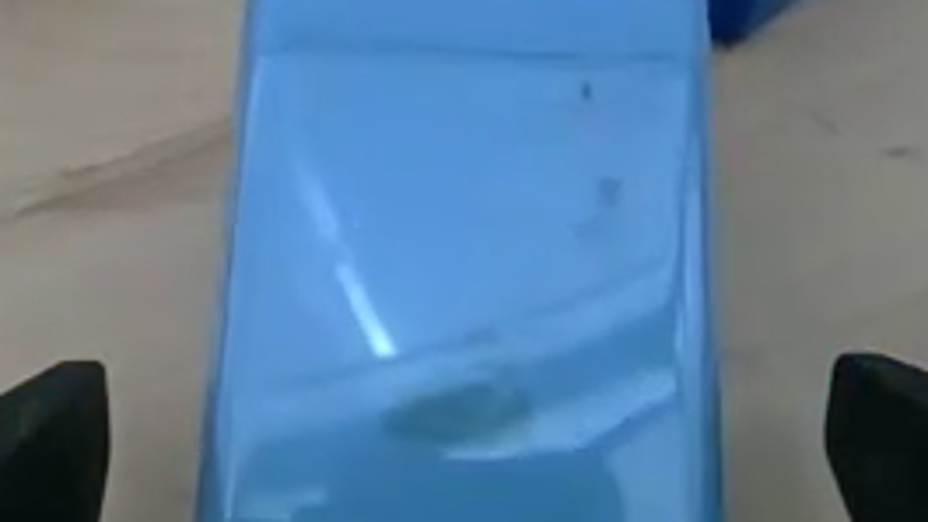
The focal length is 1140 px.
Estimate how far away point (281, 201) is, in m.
0.108
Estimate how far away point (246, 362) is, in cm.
10.3
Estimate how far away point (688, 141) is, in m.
0.110
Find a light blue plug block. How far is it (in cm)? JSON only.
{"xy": [464, 271], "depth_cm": 10.5}
